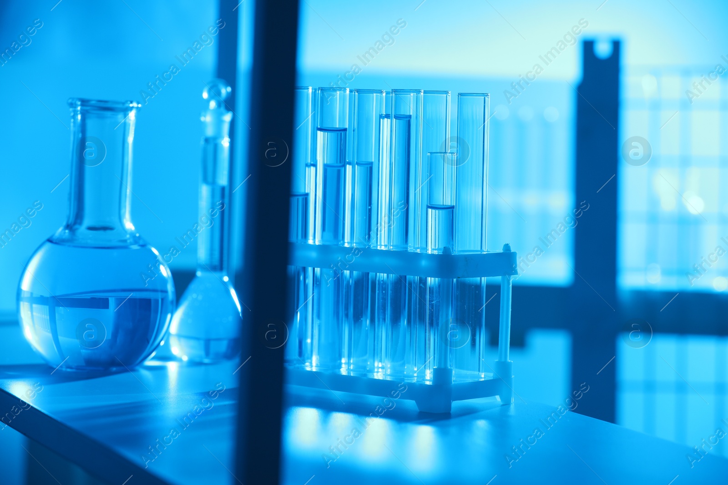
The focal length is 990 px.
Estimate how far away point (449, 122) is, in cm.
54.7
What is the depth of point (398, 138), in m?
0.548
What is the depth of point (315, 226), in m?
0.557
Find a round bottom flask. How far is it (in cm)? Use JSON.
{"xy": [96, 259], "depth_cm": 56.9}
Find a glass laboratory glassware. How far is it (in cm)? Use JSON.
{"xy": [399, 229], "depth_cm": 54.7}
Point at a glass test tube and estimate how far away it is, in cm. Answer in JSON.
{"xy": [472, 230], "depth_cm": 54.8}
